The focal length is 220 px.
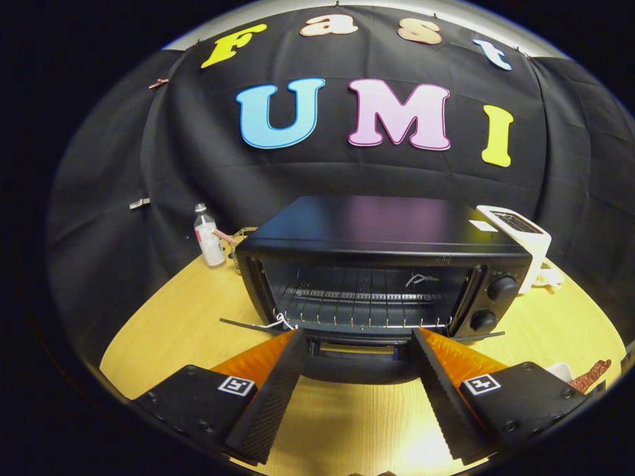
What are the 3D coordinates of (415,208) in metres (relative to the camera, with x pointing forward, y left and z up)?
(0.293, -0.142, 0.051)

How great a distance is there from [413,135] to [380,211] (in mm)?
520

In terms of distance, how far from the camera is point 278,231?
24.2 cm

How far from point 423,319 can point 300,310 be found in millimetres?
188

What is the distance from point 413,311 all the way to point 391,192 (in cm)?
52.2

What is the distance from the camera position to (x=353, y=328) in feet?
0.920

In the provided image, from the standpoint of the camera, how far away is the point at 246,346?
0.974ft

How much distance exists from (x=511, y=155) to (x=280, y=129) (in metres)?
0.891

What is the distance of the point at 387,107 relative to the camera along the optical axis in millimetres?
567

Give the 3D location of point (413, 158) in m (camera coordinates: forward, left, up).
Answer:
(0.631, -0.307, 0.314)

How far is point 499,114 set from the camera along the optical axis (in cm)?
47.1

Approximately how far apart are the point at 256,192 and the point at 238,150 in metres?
0.194

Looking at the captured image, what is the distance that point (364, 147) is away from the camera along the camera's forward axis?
64.3cm

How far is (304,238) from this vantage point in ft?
0.705

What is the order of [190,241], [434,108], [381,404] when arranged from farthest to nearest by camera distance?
[190,241], [434,108], [381,404]

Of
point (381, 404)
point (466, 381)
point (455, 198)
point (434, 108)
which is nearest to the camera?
point (466, 381)

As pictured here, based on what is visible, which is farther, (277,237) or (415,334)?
(277,237)

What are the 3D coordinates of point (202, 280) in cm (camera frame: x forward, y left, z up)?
(49.3, 30.3, -11.9)

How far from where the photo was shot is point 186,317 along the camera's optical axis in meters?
0.369

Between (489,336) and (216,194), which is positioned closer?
(489,336)

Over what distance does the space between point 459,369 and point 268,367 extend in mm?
95

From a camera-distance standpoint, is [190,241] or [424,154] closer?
[424,154]

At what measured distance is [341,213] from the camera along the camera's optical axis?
288mm
